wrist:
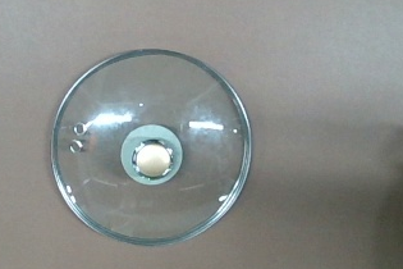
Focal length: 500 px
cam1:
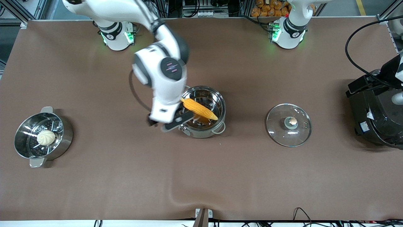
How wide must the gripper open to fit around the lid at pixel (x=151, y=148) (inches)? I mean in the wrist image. 9.4 inches
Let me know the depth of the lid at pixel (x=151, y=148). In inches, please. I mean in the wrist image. 21.3 inches
